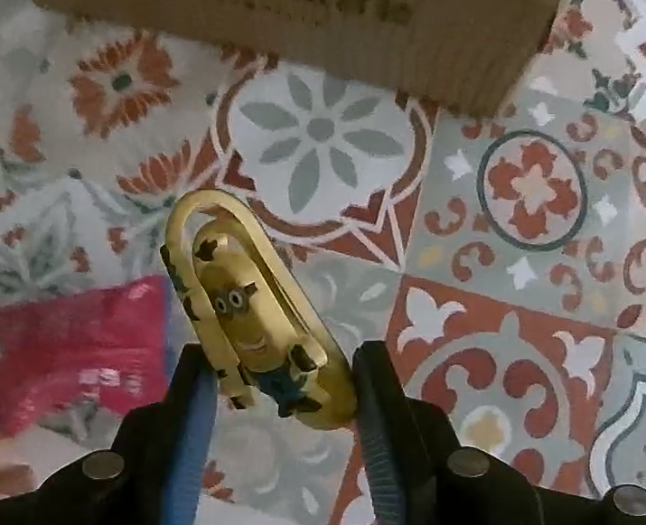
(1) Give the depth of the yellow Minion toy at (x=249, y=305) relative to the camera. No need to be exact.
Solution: ~107 millimetres.
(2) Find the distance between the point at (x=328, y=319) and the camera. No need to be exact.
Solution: ~202 millimetres.
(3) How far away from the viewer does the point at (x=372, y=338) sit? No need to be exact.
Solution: ~201 millimetres.
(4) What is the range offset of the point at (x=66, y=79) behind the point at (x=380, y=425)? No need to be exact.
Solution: ~135 millimetres.
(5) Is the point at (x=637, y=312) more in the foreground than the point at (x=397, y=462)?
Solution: No.
